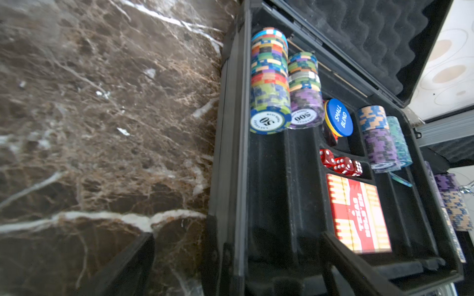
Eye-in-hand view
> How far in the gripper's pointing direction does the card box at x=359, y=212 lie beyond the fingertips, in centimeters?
5.9
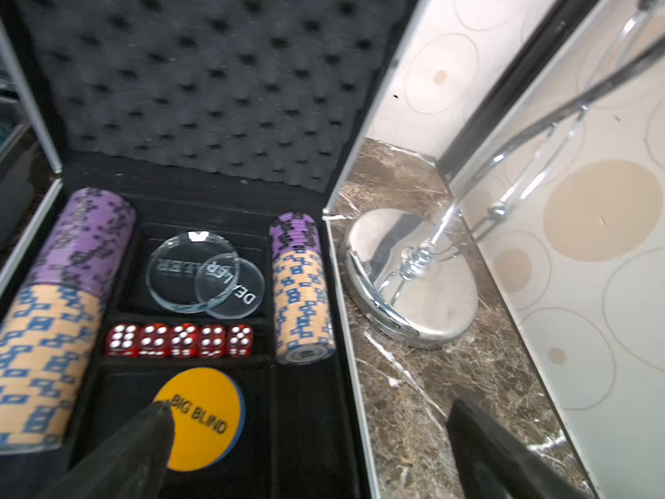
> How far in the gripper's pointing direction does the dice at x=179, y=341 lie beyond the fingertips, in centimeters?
7.2
